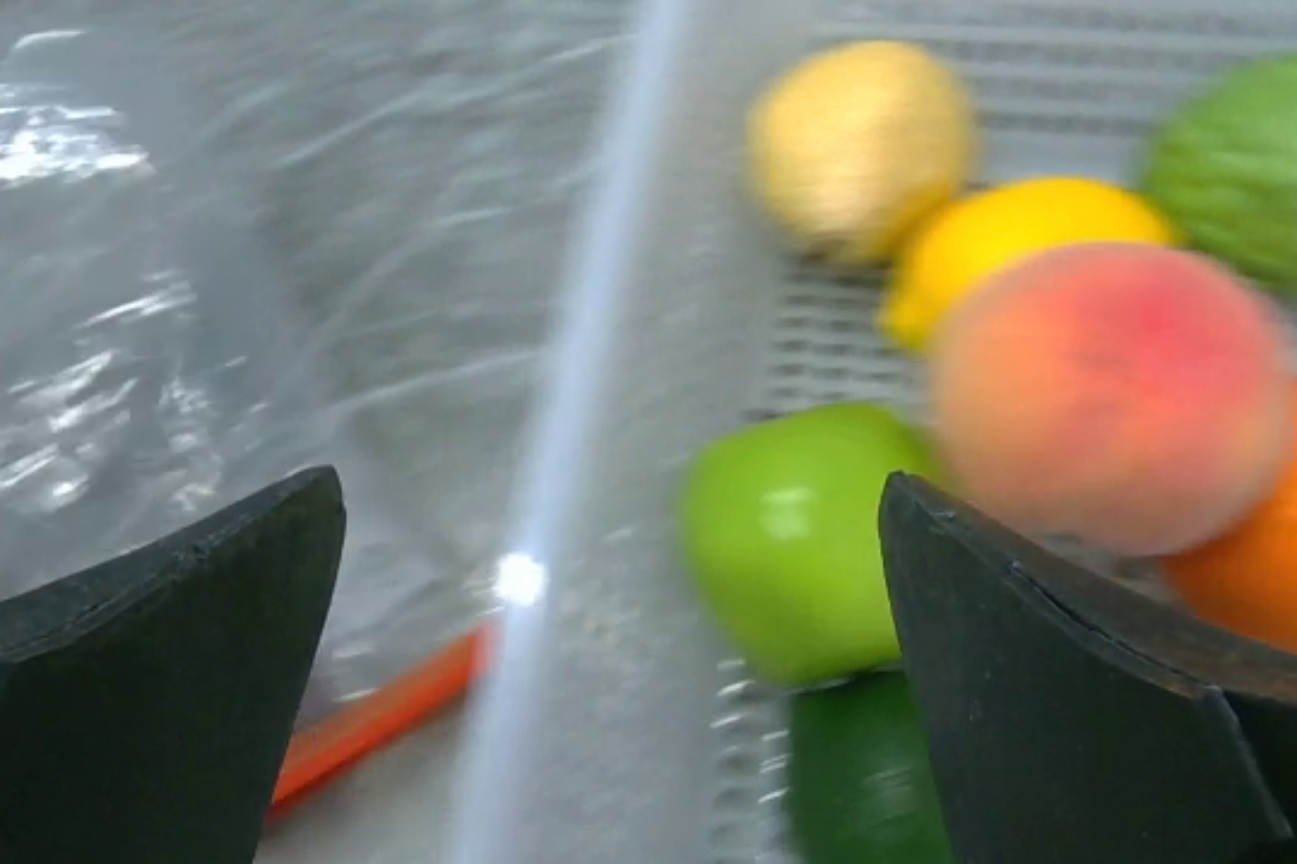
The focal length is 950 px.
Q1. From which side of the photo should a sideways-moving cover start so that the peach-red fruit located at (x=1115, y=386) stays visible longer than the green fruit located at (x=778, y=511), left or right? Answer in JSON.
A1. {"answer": "left"}

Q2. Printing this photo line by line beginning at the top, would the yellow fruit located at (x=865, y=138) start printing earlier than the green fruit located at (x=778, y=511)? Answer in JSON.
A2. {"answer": "yes"}

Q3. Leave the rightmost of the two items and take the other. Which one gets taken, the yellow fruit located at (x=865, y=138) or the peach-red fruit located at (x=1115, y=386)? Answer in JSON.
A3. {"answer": "the yellow fruit"}

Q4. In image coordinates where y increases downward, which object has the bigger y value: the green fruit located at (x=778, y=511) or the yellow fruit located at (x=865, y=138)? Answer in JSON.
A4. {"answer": "the green fruit"}

